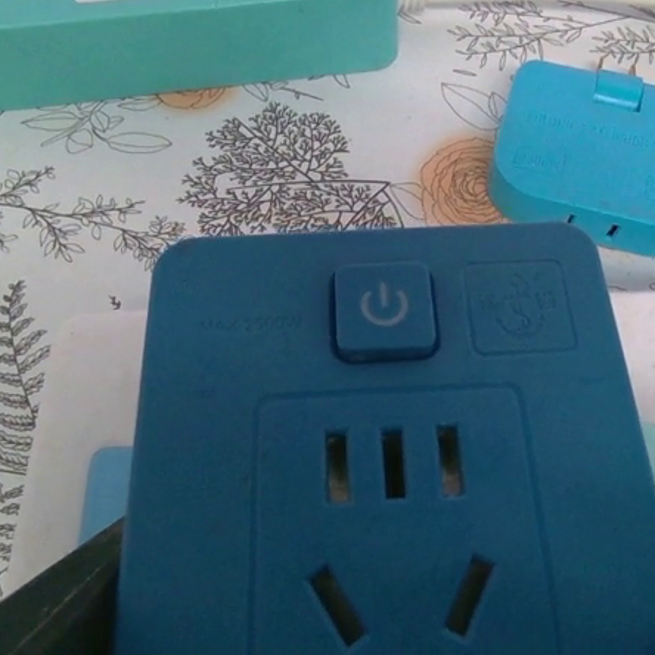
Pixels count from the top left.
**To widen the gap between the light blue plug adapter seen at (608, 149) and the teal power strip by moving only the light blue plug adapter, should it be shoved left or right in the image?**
right

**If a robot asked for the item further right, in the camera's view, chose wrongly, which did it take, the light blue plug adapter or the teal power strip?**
the teal power strip

